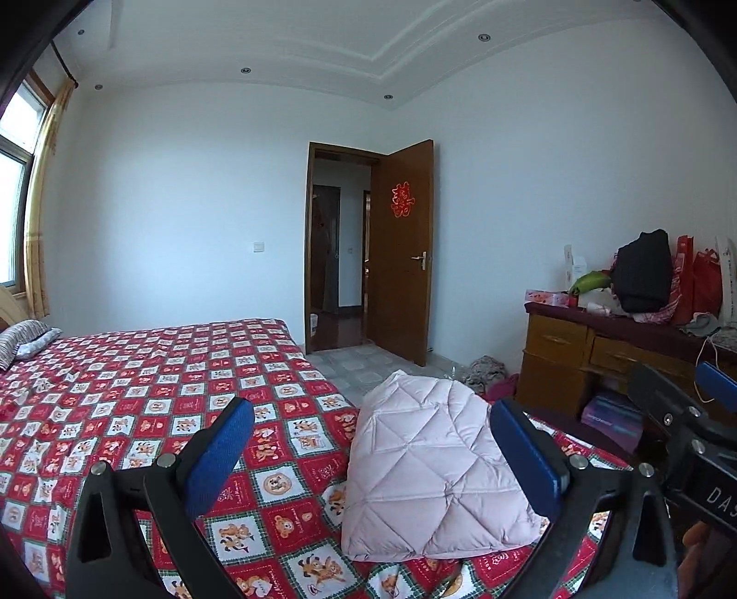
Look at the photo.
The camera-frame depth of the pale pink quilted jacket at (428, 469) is 0.31 m.
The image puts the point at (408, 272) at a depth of 2.54 m.
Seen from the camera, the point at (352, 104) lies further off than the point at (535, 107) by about 1.20 m.
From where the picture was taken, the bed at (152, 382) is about 0.69 m away.
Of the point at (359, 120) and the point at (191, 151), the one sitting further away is the point at (359, 120).
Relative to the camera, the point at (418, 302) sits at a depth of 2.48 m.
